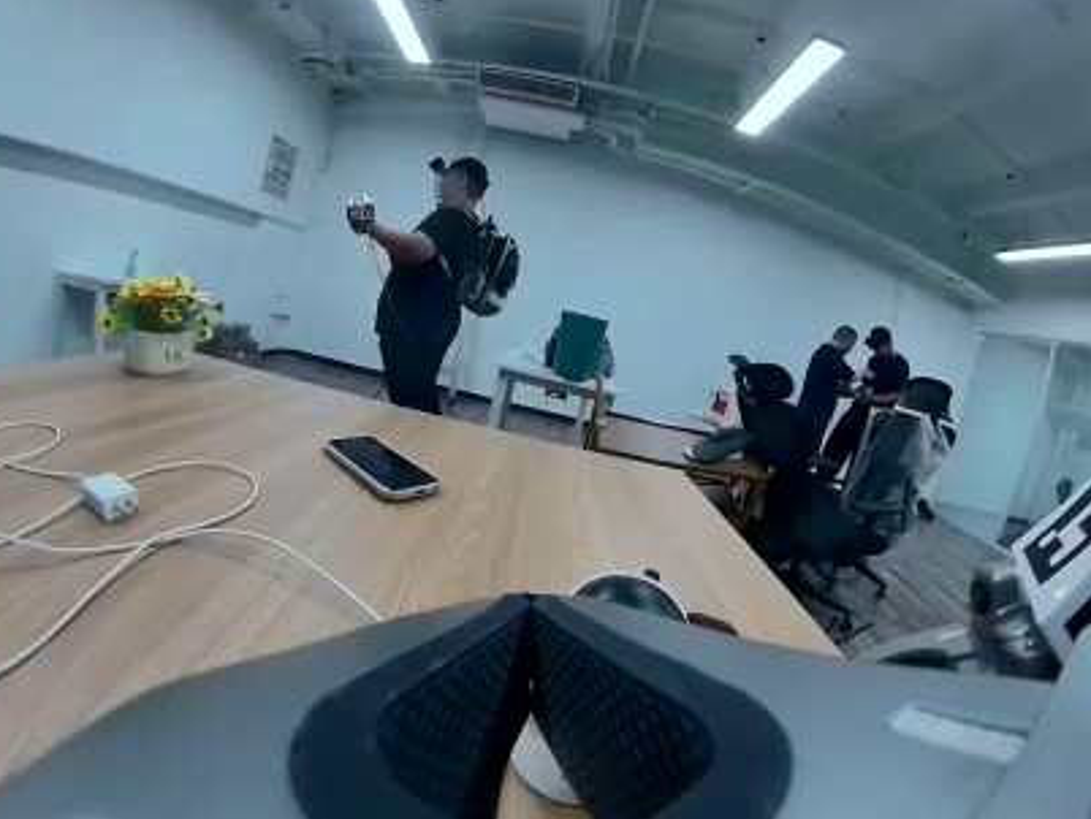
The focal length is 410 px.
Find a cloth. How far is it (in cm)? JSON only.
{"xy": [416, 299], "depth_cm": 174.8}
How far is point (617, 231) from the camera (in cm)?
388.2
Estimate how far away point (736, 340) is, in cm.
395.2
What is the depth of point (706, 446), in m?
1.411
